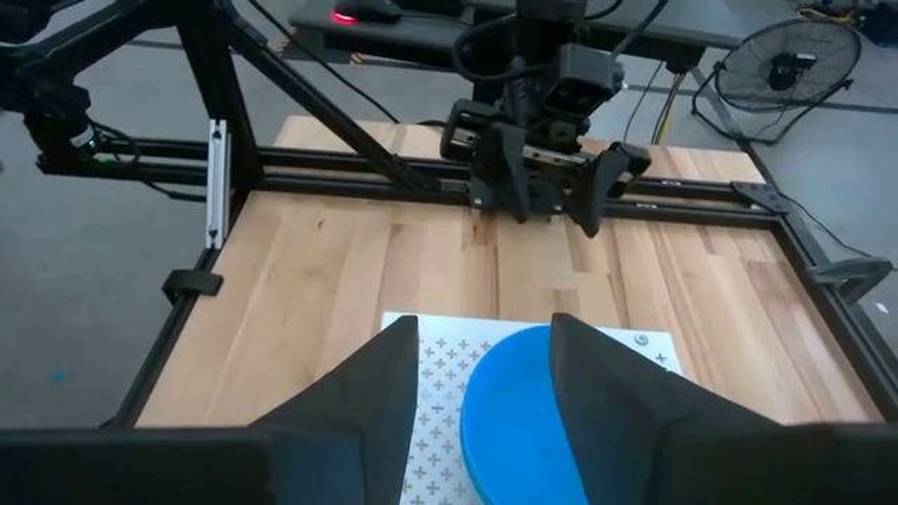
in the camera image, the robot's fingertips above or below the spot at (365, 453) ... above
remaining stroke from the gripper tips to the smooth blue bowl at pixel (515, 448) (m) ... 0.112
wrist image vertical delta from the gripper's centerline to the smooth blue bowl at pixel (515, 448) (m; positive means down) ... +0.142
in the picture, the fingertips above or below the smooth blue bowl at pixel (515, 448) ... above
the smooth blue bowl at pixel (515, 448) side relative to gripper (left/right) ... right
